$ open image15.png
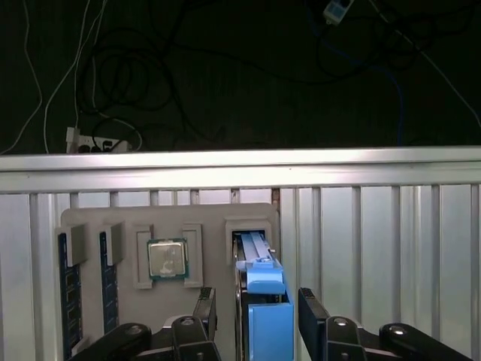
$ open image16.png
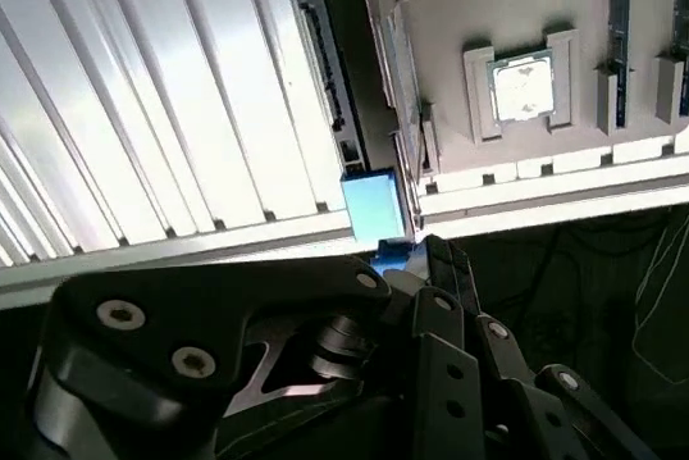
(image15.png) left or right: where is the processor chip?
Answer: left
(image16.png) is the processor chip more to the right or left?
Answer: right
